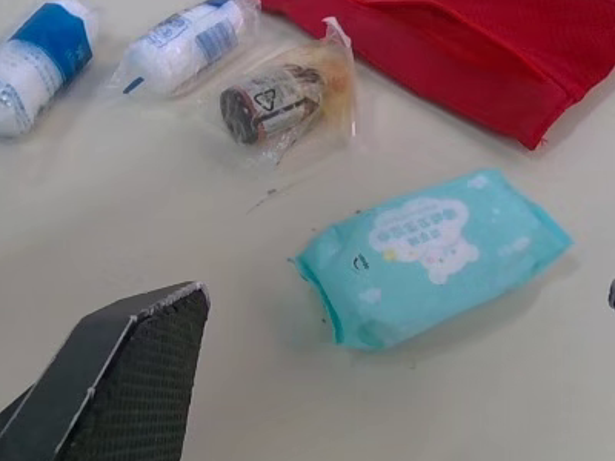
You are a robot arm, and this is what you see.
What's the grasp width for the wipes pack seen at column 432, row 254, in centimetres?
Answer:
4.9 centimetres
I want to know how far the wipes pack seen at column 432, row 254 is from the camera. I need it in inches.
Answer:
8.4 inches
